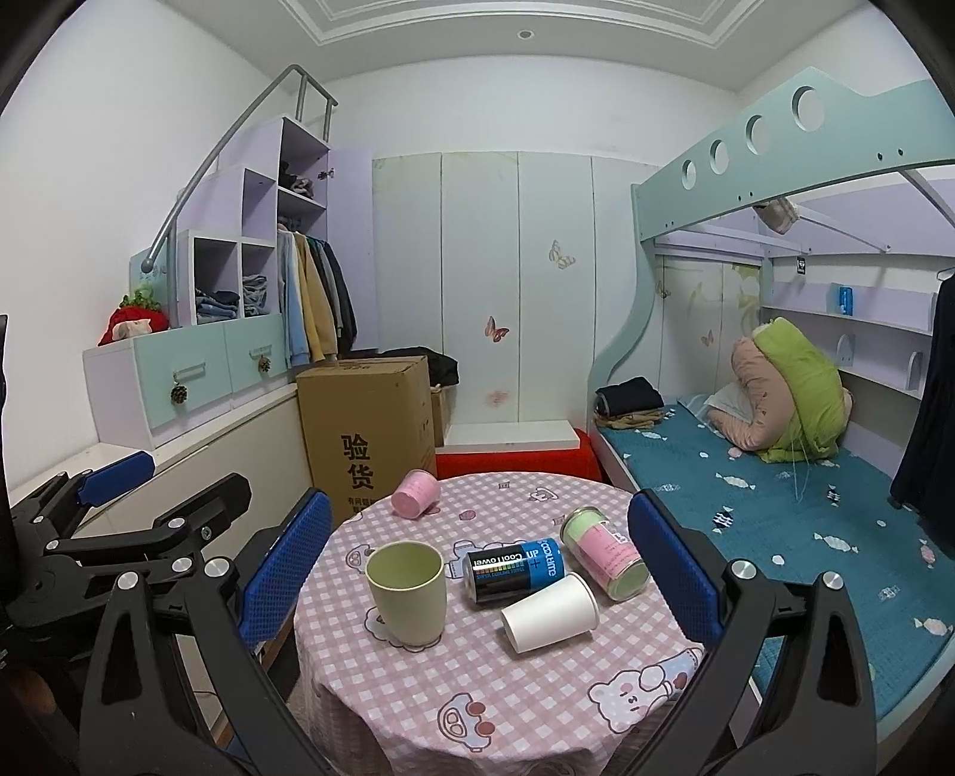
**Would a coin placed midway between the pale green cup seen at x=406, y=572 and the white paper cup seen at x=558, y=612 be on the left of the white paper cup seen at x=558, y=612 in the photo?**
Yes

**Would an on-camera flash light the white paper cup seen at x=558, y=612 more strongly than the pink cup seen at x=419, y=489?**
Yes

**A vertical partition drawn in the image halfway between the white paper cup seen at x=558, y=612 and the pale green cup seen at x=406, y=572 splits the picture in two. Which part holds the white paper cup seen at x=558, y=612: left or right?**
Right

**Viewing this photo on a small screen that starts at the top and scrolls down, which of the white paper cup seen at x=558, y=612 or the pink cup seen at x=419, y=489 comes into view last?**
The white paper cup

